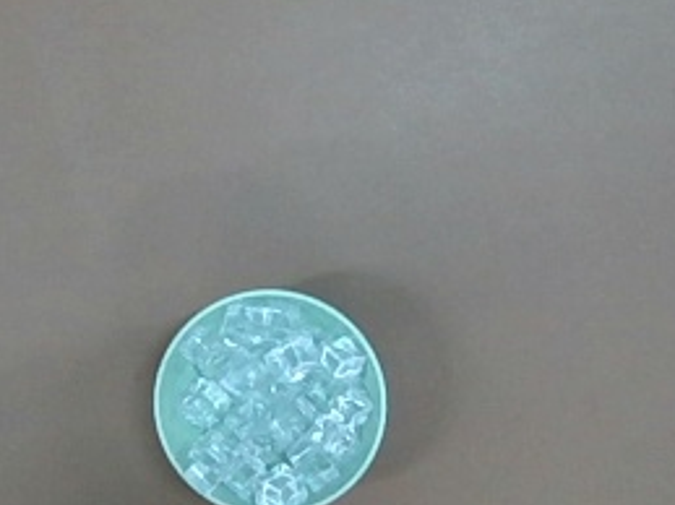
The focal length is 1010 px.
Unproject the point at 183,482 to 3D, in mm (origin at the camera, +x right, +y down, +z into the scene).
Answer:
(-98, 147, 639)

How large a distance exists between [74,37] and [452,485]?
364 mm

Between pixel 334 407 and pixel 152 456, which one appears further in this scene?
pixel 152 456

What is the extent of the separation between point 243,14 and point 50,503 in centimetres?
33.2

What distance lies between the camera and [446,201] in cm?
62.1

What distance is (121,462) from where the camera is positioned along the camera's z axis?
63.7cm

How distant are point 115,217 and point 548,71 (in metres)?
0.279

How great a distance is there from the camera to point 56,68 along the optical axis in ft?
2.020

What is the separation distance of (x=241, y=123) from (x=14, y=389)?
22.1 centimetres

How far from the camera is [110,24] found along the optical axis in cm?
61.3

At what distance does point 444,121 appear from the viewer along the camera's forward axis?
2.023 feet

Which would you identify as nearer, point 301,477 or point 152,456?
point 301,477

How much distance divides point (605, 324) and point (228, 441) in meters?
0.242

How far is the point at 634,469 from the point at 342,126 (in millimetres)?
282

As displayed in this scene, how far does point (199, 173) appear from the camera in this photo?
621 mm

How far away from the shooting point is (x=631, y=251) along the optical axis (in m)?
0.622

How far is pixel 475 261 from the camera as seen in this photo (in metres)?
0.624

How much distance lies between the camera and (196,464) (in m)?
0.591

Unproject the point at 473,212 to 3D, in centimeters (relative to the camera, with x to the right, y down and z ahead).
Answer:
(8.3, -2.5, 62.1)

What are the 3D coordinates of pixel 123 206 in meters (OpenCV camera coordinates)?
(-0.133, -0.028, 0.623)
